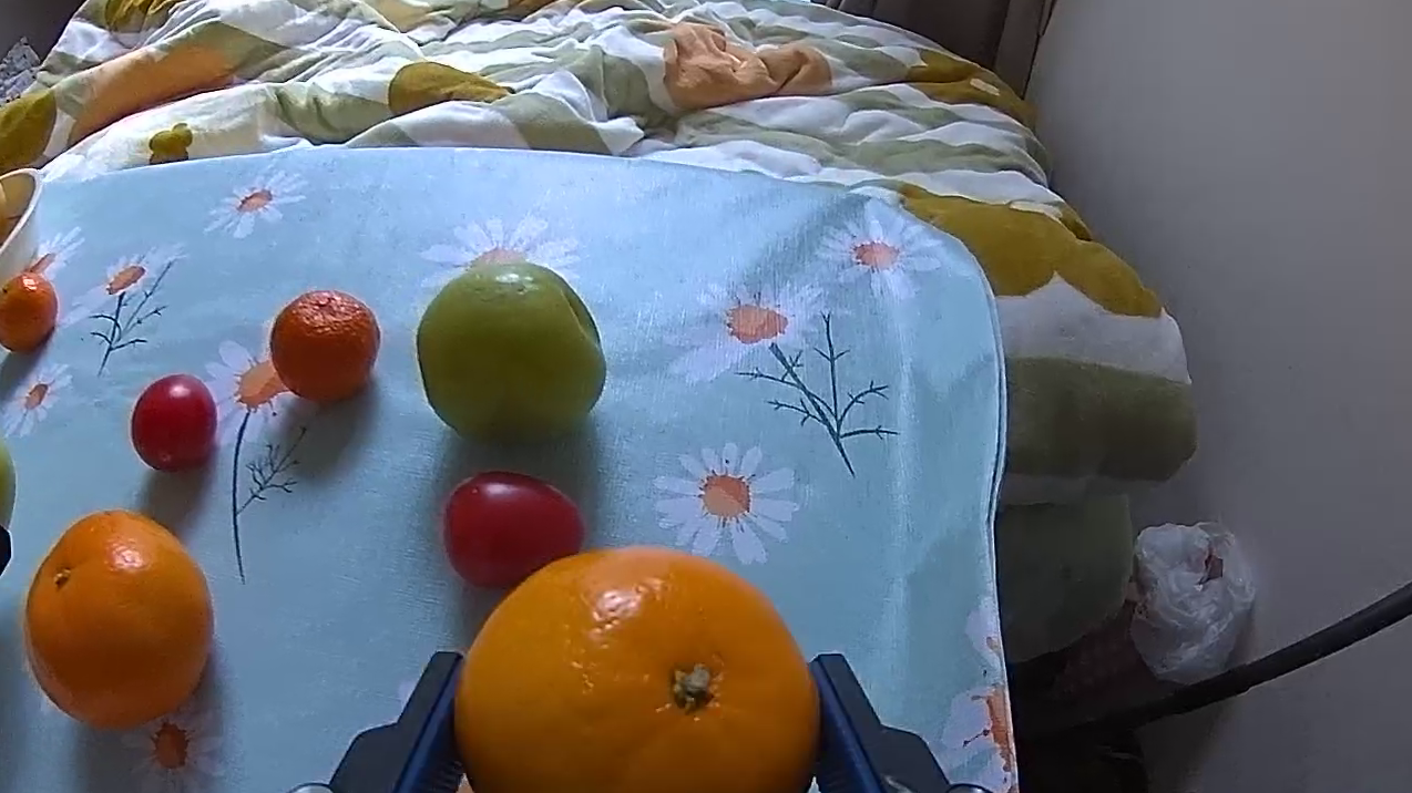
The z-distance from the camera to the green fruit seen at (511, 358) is 167mm.
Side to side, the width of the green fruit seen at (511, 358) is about 49mm.
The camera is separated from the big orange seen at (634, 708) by 86mm.
